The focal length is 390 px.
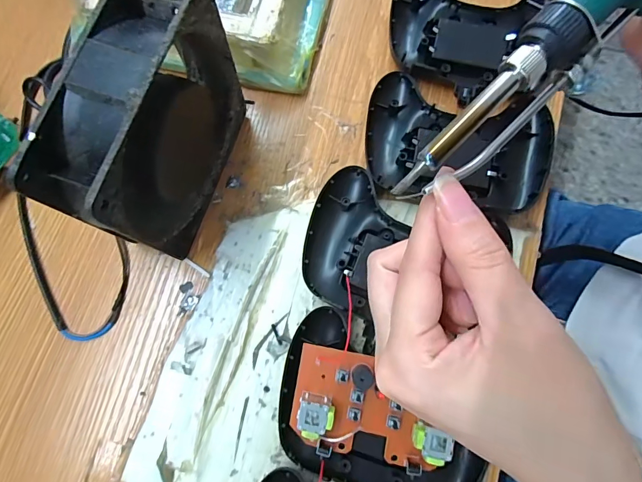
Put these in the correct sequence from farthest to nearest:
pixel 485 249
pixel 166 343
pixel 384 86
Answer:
pixel 384 86, pixel 166 343, pixel 485 249

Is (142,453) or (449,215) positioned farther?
(142,453)

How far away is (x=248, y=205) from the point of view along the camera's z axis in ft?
0.893

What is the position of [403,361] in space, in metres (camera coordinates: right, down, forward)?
(0.028, 0.041, 0.135)

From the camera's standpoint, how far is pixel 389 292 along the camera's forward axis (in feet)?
0.520

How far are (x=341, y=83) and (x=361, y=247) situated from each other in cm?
13.1

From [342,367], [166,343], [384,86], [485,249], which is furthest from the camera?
[384,86]

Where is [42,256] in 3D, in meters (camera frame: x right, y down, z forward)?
(-0.191, 0.011, 0.260)

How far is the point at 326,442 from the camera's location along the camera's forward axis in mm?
222

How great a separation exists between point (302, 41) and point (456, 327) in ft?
0.764

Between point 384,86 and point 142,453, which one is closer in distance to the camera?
point 142,453

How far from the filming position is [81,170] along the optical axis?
16.5cm

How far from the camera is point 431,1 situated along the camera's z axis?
306 mm

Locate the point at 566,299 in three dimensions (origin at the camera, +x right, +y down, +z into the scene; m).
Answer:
(0.191, 0.045, 0.318)

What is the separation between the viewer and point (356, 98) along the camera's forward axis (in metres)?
0.294

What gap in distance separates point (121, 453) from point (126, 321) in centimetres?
7.9

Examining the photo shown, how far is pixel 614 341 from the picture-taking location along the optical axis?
0.263m

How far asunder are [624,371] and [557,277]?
0.092m

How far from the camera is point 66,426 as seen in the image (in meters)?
0.239

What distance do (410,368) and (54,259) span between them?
250mm

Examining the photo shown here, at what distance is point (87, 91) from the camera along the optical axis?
0.518 feet

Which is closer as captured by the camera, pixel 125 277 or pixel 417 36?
pixel 125 277

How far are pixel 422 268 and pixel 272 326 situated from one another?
0.452 ft
